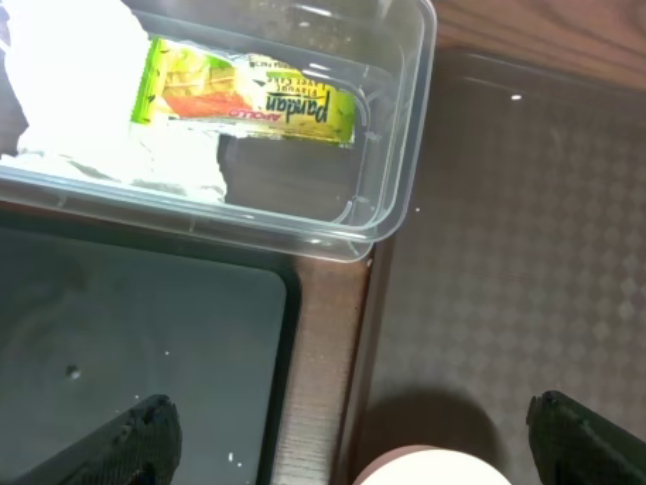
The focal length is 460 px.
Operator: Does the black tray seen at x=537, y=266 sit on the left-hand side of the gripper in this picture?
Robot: no
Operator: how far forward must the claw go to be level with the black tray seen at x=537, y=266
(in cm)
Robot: 22.5 cm
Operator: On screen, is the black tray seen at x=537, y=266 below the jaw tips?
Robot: no
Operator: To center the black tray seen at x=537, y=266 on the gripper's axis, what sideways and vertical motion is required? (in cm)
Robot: 13.6 cm to the right, 8.1 cm down
